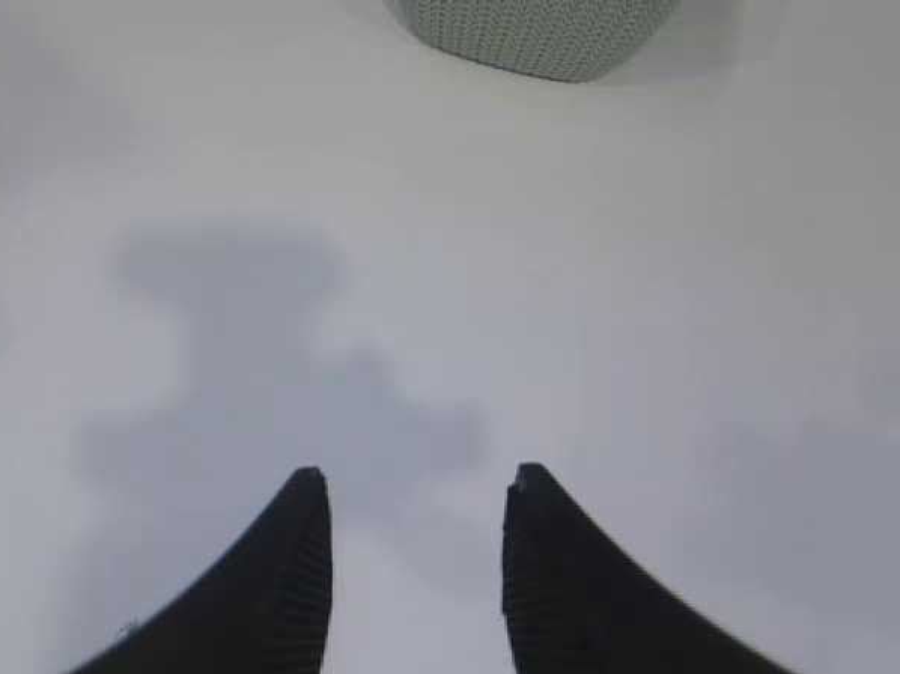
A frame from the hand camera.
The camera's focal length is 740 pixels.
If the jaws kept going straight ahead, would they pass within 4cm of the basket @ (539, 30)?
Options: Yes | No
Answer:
No
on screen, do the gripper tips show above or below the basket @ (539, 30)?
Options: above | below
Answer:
below
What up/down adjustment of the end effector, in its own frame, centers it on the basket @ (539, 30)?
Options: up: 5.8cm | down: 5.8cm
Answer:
up: 5.8cm
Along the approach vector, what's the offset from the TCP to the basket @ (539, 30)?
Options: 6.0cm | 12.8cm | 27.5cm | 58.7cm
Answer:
27.5cm
